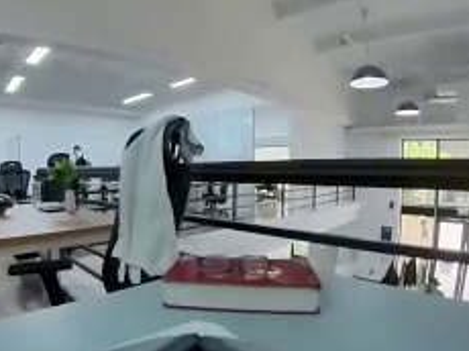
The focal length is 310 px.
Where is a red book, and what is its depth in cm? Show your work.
Pixel: (284, 288)
Endpoints: (162, 283), (321, 286)
Size in the image = √((321 - 162)² + (286 - 283)²) = 159 px
Physical size ≈ 27.2 cm
Depth = focal length · physical size / size in the image = 310 · 27.2 / 159 = 53.0 cm
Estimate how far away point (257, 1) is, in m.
4.538
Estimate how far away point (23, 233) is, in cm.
109.8
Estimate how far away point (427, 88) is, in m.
5.320
